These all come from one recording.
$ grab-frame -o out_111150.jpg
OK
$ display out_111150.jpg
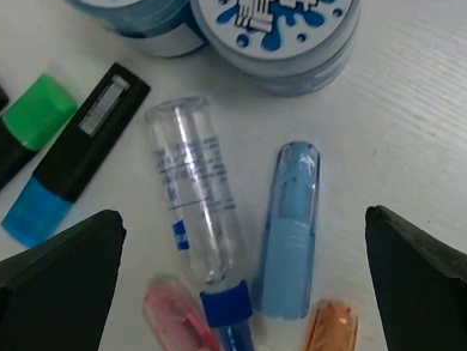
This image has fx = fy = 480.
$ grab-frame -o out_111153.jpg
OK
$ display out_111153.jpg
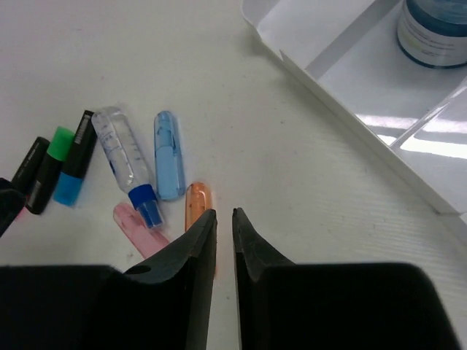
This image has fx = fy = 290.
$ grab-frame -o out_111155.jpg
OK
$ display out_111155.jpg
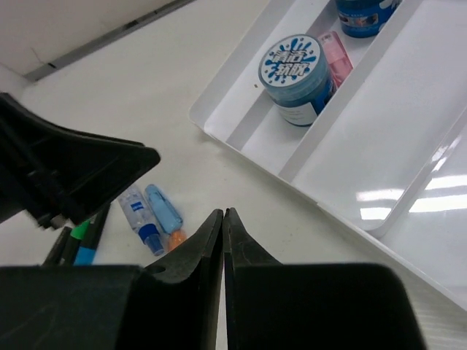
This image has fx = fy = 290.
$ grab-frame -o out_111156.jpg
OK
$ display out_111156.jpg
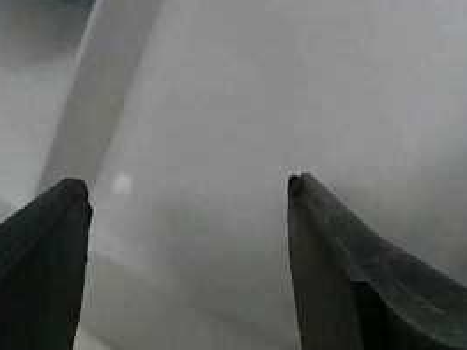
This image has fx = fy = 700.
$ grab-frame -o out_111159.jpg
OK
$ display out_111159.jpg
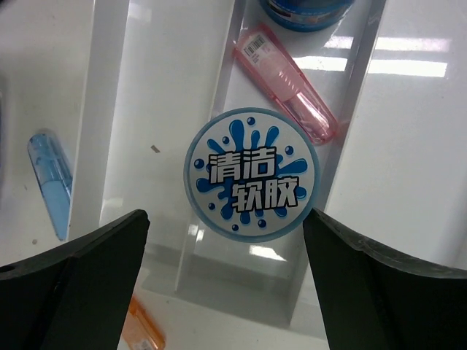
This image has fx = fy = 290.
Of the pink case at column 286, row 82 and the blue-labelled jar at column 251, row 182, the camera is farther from the pink case.
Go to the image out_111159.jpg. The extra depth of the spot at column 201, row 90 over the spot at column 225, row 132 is 7 centimetres.
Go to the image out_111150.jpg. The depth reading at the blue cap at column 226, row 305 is 22 centimetres.
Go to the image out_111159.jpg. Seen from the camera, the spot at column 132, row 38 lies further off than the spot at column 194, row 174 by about 7 centimetres.
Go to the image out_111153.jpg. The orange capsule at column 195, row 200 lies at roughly 25 centimetres from the camera.
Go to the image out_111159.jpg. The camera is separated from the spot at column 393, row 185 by 20 centimetres.
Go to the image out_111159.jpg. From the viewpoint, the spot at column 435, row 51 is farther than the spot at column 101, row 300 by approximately 8 centimetres.
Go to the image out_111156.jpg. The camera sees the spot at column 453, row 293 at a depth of 9 centimetres.
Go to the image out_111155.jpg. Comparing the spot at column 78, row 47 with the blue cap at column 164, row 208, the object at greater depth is the spot at column 78, row 47.
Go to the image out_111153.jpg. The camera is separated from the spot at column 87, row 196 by 31 centimetres.
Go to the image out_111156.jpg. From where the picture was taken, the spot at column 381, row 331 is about 7 centimetres away.
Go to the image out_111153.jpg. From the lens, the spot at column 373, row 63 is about 22 centimetres away.
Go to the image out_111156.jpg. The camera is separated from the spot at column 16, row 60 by 20 centimetres.
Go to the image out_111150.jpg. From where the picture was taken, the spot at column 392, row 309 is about 12 centimetres away.
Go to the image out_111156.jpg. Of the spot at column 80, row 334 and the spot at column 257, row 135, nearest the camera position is the spot at column 257, row 135.
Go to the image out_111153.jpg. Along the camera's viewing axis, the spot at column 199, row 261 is 9 centimetres out.
